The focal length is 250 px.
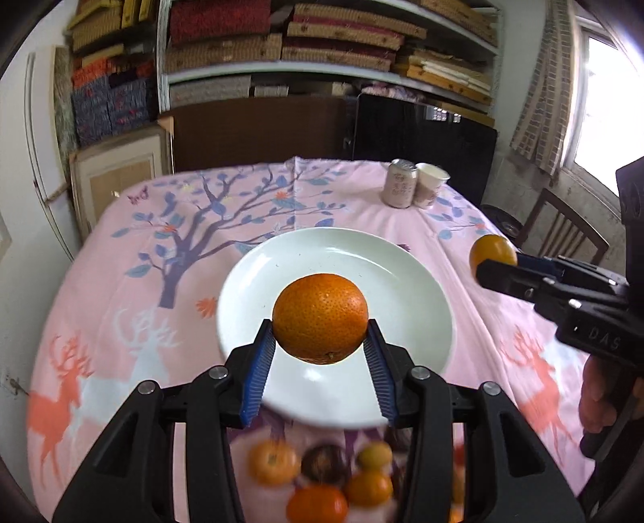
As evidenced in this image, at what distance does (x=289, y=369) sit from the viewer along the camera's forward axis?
0.730ft

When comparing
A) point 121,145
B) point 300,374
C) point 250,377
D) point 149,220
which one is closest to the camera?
point 250,377

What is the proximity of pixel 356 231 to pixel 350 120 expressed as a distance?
0.983 m

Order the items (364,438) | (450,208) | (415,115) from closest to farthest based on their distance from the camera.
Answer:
(364,438) < (450,208) < (415,115)

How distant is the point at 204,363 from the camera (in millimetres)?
220

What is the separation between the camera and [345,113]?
40.75 inches

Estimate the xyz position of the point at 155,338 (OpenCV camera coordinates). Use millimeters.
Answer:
(-184, 83, 227)

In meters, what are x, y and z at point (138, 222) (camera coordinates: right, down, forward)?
(-0.350, -0.083, 0.386)

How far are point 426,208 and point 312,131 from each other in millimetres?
810

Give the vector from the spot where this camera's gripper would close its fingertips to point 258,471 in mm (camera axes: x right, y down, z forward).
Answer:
(-45, 121, 3)

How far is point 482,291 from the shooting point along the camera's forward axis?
321 mm

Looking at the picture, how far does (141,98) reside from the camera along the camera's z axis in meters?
0.773

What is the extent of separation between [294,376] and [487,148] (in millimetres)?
1656

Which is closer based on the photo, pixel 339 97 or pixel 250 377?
pixel 250 377

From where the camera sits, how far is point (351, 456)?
0.553 feet

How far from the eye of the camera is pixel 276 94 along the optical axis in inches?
37.78

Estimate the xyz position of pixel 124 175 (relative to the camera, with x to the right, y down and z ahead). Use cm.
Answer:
(-92.6, -42.7, 85.6)

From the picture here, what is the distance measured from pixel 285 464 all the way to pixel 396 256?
277 mm

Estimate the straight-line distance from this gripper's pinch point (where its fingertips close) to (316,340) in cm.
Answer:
3.7

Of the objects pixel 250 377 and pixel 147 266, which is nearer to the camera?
pixel 250 377

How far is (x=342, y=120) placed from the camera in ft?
3.449

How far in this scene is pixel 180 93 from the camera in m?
0.817

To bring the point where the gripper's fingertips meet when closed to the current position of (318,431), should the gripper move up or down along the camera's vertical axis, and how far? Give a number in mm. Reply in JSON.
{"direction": "down", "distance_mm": 114}

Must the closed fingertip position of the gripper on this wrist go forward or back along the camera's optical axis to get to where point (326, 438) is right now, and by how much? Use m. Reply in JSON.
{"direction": "forward", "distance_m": 0.050}

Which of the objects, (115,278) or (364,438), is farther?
(115,278)

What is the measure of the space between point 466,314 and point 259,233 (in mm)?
334

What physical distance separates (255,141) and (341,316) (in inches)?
45.02
